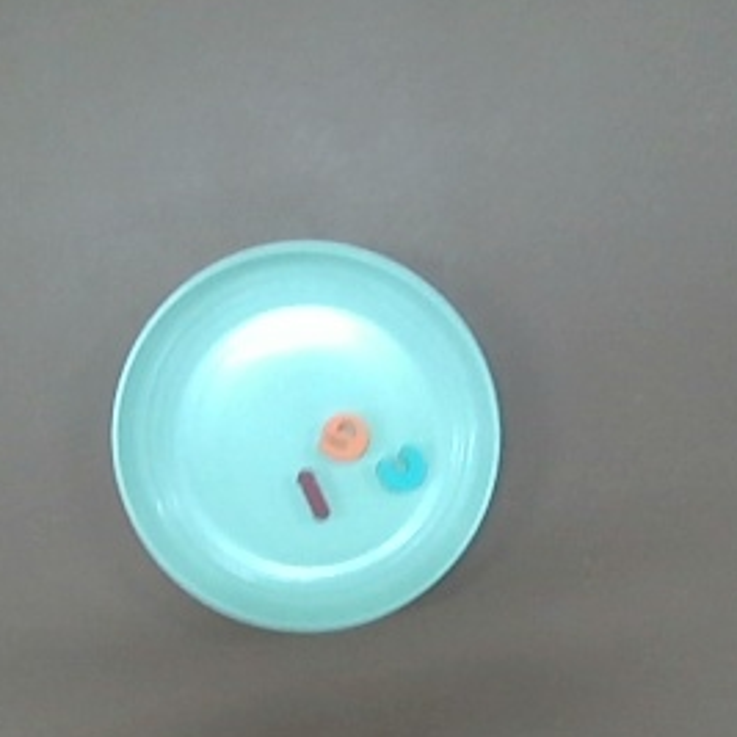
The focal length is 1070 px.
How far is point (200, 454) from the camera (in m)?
0.561
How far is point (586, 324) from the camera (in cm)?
56.3
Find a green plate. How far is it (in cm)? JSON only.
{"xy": [293, 354], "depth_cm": 55.7}
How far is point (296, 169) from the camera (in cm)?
54.8
